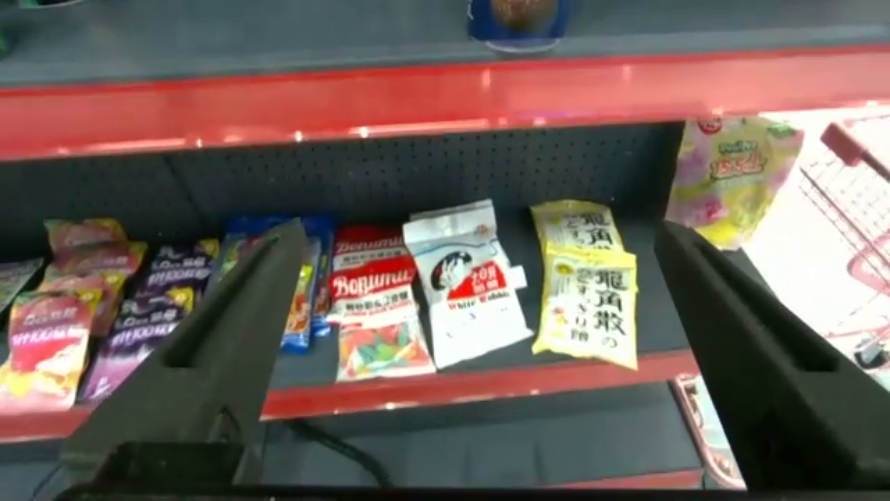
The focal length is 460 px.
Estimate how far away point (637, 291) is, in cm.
67.5
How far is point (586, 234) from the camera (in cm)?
72.6
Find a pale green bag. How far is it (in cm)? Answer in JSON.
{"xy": [730, 174], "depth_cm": 66.9}
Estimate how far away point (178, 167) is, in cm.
67.1
